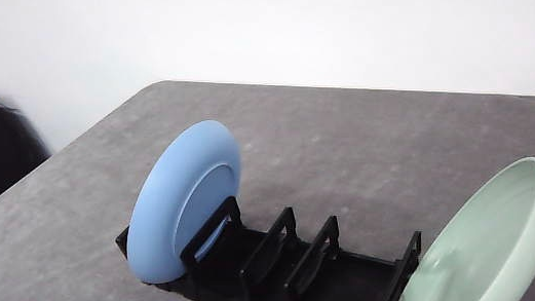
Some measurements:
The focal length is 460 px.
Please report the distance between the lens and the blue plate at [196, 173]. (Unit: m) 0.469
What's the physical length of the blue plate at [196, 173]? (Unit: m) 0.184
